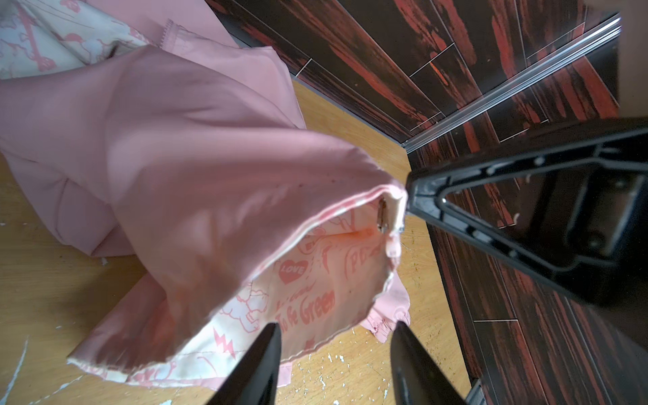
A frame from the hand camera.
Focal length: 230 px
lens-to-surface at 93,322 distance	188 mm.
more remote of the surface at 191,36 and the surface at 385,119	The surface at 385,119.
estimated depth of the surface at 526,114	638 mm.
the surface at 371,123 or the surface at 305,98 in front	The surface at 305,98.
the surface at 83,14 camera range	202 mm.
Euclidean distance the surface at 93,322 to the surface at 385,119	726 mm.
